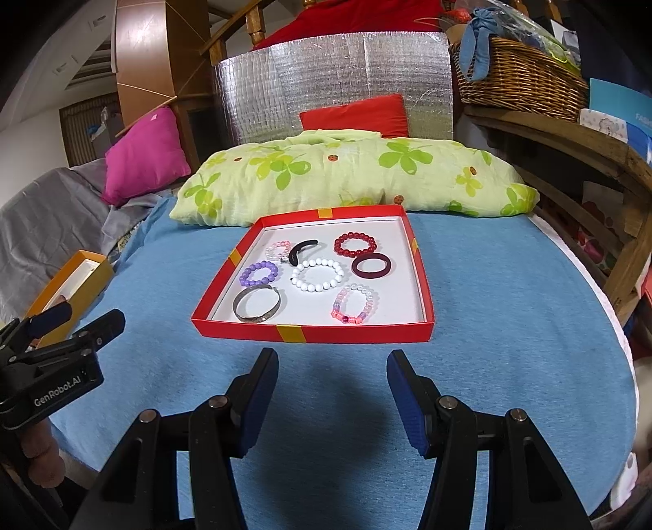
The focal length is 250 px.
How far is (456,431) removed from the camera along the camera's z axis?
0.061 meters

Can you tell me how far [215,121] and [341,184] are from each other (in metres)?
0.931

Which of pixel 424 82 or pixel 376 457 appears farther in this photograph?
pixel 424 82

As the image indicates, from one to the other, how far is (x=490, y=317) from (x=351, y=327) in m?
0.164

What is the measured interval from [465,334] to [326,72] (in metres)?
1.040

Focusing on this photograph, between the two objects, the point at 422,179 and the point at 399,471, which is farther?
the point at 422,179

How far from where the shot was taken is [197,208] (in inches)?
19.02

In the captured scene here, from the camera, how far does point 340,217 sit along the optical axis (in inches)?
17.27

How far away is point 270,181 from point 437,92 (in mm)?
792

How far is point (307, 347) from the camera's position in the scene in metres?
0.249

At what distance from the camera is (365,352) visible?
0.236 m

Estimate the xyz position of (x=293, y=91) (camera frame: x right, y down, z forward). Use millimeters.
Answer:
(-152, -811, 793)

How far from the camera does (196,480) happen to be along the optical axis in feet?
0.136

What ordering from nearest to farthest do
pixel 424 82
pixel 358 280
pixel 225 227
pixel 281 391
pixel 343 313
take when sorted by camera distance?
1. pixel 281 391
2. pixel 343 313
3. pixel 358 280
4. pixel 225 227
5. pixel 424 82

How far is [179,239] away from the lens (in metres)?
0.534

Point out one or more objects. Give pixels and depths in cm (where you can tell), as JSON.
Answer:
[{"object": "red tray", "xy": [310, 332], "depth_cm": 23.9}, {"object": "wicker basket", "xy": [518, 82]}, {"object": "gold box", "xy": [75, 281]}, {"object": "green flowered quilt", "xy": [351, 175], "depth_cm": 42.1}]

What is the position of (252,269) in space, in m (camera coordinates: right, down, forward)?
(-0.115, -0.027, 0.360)

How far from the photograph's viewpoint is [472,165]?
0.401 m
